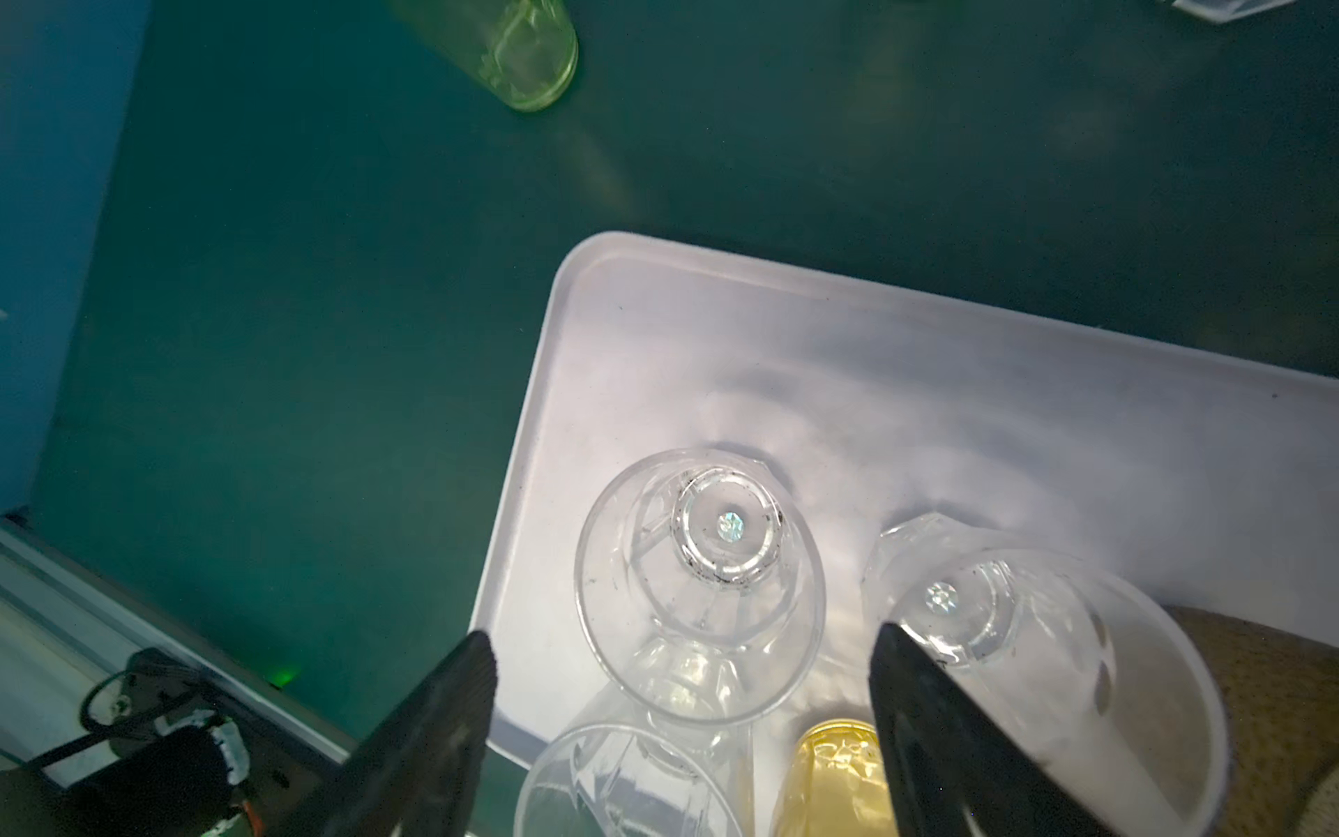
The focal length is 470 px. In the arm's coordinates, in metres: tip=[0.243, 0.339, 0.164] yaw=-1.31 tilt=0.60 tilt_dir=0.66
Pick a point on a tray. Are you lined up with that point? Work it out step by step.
Tray: pixel (1151, 455)
Spot straight below the gripper: (745, 532)
Gap right in the image ≈ 0.172 m
Gap up in the image ≈ 0.039 m
Image right, in the arm's axes = (cos(yaw), sin(yaw)) = (cos(-1.31), sin(-1.31)) = (0.258, -0.966)
Image up, in the arm's axes = (-sin(yaw), cos(yaw)) = (0.966, 0.258)
Move = gap right × image right + gap up × image up = 0.172 × (0.258, -0.966) + 0.039 × (0.966, 0.258) = (0.082, -0.156) m
Goal = tip + move = (0.243, 0.339) + (0.082, -0.156) = (0.325, 0.183) m
Distance to move = √(0.082² + (-0.156)²) = 0.176 m
Lined up (within 0.02 m)? 0.176 ≥ 0.02, so no
